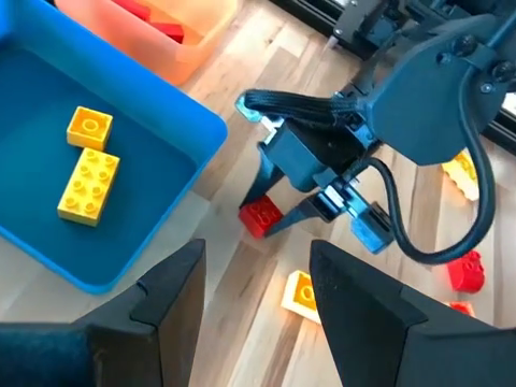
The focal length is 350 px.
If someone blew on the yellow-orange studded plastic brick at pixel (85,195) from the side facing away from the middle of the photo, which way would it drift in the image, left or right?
Right
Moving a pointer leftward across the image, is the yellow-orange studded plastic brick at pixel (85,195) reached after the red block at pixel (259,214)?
Yes
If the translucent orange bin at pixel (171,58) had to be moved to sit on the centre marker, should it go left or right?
Right
